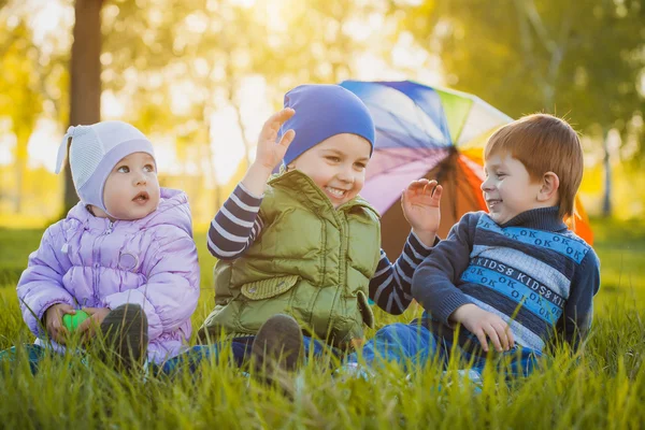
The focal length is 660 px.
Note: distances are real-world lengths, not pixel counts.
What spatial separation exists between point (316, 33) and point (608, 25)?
975 cm

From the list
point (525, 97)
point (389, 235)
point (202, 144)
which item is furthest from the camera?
point (202, 144)

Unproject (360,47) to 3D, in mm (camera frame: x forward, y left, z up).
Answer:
(23625, -1366, 5983)

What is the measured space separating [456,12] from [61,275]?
19.4m

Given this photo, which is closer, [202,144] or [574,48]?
[574,48]

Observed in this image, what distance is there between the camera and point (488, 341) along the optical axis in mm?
2525

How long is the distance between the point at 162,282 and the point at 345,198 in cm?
81

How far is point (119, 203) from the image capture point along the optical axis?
8.29 feet

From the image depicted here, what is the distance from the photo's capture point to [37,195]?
65250mm

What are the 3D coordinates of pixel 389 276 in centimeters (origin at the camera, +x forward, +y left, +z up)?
(303, -31, -28)

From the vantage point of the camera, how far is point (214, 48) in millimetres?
22891

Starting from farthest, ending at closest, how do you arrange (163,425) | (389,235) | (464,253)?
(389,235) > (464,253) > (163,425)

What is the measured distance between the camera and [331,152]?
8.80 ft

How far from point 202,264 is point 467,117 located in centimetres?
353

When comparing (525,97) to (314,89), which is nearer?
(314,89)

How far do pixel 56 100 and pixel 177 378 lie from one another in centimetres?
2210

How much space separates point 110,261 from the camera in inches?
99.1

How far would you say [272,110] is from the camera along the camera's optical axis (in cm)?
2688

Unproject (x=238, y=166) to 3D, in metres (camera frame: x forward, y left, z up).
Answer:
(26.70, 3.41, 1.98)

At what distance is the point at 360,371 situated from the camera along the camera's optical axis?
2.12 m

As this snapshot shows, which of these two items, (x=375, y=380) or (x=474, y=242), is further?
(x=474, y=242)

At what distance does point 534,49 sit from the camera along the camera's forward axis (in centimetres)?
2125

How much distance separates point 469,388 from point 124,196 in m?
1.47
